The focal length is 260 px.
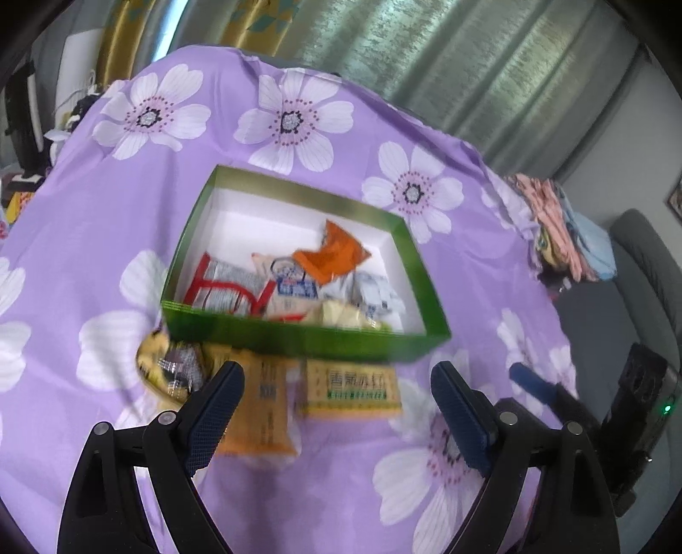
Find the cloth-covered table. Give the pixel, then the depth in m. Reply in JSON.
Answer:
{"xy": [127, 221], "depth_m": 0.228}

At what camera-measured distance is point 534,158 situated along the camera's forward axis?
0.911m

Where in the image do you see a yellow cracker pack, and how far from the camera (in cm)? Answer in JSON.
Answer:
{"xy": [354, 390], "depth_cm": 23.1}

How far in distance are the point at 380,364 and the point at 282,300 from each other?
0.126m

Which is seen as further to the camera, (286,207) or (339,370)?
(286,207)

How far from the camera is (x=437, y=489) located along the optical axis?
0.205 metres

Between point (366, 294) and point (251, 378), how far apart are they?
5.54 inches

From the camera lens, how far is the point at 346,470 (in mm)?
193

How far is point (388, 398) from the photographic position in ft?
0.790

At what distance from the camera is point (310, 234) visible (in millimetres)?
361

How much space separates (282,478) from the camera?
169 millimetres

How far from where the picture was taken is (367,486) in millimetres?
189

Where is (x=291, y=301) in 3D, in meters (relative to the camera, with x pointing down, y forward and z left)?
(0.011, 0.267, 0.048)

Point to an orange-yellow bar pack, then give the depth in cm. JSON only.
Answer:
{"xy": [264, 409], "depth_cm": 17.8}

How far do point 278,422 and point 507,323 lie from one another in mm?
508

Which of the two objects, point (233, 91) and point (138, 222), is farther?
point (233, 91)

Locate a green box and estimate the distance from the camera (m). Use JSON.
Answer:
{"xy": [298, 340], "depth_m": 0.206}

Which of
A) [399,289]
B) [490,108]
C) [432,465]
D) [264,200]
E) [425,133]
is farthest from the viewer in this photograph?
[490,108]

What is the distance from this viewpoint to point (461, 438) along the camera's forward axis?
7.4 centimetres

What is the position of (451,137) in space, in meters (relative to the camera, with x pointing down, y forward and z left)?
(-0.324, 0.450, -0.239)

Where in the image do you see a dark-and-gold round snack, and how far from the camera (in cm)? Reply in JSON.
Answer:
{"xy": [171, 366], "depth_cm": 14.4}

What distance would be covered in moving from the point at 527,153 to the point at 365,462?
1401 mm
